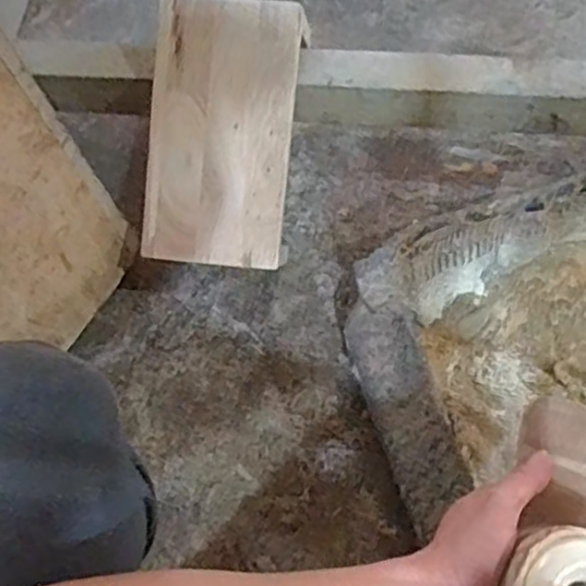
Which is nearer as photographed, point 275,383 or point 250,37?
point 250,37

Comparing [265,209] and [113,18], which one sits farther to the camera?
[113,18]

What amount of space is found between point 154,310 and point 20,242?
0.208 meters

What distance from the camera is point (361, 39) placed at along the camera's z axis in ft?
3.045

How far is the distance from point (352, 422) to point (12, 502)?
1.380 ft

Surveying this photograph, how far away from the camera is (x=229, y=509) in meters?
0.660

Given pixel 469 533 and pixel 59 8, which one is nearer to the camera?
pixel 469 533

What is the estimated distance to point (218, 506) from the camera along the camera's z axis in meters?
0.663

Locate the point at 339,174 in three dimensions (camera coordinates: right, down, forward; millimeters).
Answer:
(54, -137, 828)

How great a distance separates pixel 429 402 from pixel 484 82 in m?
0.297

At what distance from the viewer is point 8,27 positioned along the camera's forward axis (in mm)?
736

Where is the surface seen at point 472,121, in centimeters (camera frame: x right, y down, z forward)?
(17.0, -16.3, 67.4)

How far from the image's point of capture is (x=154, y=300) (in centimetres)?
76.2

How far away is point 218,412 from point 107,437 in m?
0.353

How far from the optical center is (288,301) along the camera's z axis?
2.496 feet

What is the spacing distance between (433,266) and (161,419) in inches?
11.96

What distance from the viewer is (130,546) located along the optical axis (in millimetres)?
375

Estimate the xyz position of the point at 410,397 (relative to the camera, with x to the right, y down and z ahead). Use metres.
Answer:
(0.097, 0.087, 0.589)

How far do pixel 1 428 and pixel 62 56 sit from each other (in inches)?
19.42

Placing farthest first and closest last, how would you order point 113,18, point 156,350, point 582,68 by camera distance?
point 113,18 > point 156,350 > point 582,68

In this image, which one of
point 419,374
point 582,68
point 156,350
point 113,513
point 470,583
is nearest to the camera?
point 113,513

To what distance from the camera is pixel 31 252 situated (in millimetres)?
588

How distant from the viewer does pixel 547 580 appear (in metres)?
0.381
